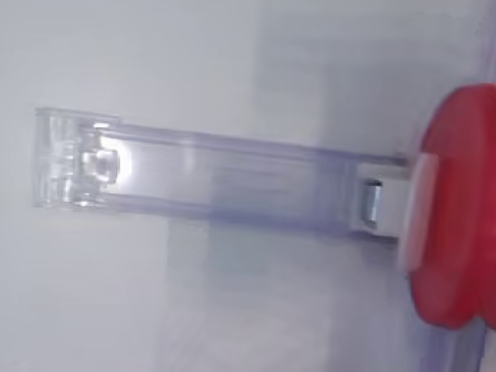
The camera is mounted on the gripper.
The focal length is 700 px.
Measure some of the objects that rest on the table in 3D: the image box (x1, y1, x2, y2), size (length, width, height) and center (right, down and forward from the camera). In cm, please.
- clear plastic slider rail: [34, 109, 412, 238]; [14.1, 3.7, 4.3]; [-1.4, -0.1, 26.4] cm

